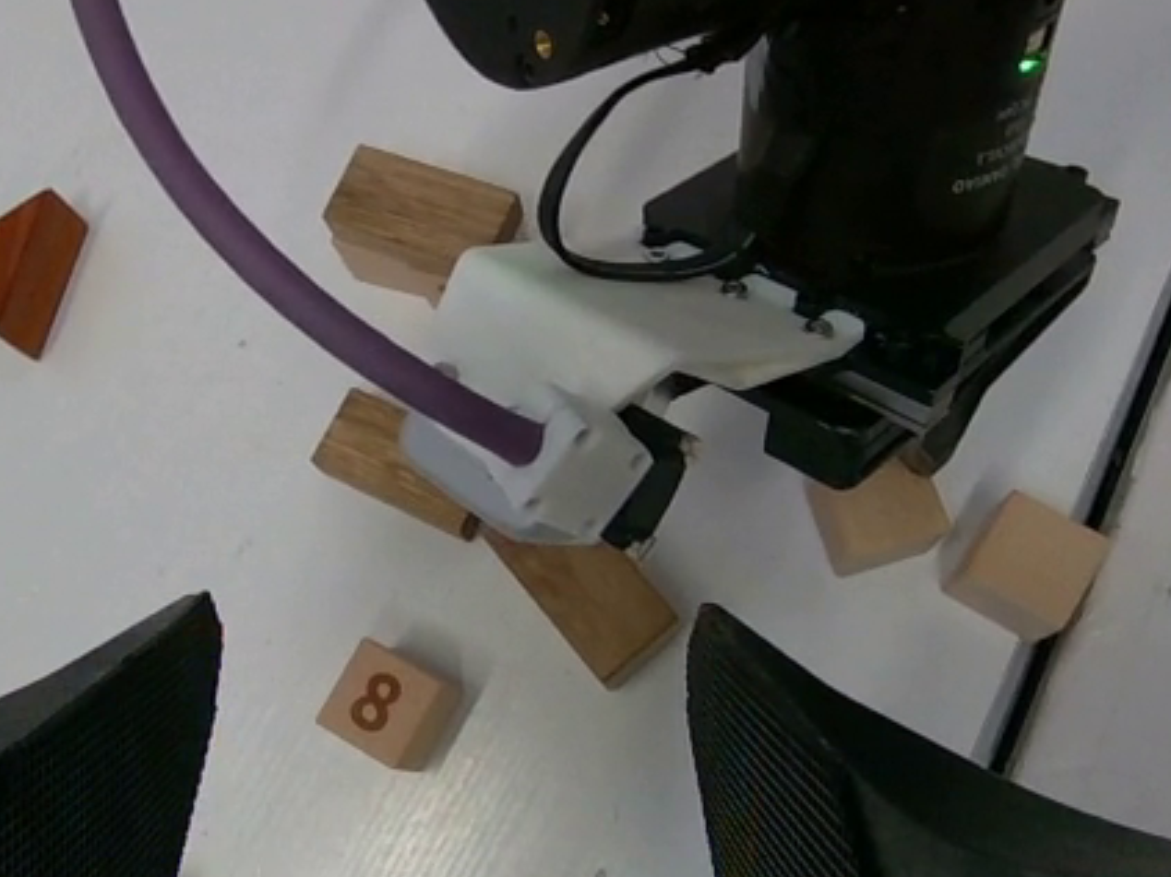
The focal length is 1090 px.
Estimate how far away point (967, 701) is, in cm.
32.5
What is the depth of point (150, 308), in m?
0.41
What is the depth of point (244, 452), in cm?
38.8
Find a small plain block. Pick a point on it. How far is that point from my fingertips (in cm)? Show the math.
Where the fingertips would meet: pixel (445, 617), depth ≈ 14.9 cm
Small plain block: pixel (391, 709), depth ≈ 32.4 cm
Forward = object depth − fingertip depth = 32.4 − 14.9 = 17.5 cm
Right of the fingertips ≈ -2.3 cm
Down from the fingertips ≈ 4.8 cm
Distance = √(forward² + right² + down²) = √(17.5² + (-2.3)² + 4.8²) = 18.3 cm
